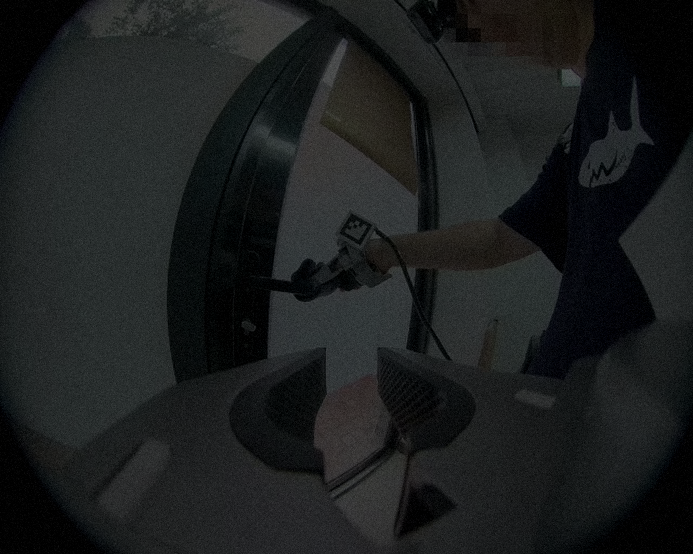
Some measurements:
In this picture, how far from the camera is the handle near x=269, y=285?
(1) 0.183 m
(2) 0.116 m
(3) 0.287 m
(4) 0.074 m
(3) 0.287 m
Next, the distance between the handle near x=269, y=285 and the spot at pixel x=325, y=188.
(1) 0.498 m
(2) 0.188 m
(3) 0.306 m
(3) 0.306 m
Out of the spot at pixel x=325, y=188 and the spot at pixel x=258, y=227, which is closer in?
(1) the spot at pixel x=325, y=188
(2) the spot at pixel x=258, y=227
(2) the spot at pixel x=258, y=227
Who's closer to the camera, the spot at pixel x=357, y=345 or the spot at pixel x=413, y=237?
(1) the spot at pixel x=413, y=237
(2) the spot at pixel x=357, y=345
(1) the spot at pixel x=413, y=237
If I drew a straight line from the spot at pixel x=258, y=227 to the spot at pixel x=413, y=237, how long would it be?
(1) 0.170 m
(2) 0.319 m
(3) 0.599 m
(2) 0.319 m
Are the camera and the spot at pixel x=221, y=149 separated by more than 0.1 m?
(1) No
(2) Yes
(2) Yes
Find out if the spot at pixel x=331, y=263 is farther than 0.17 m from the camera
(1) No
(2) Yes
(2) Yes
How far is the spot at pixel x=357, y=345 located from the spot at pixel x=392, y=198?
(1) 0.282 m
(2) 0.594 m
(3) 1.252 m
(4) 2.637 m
(2) 0.594 m
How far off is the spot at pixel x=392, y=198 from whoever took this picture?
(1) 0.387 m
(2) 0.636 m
(2) 0.636 m
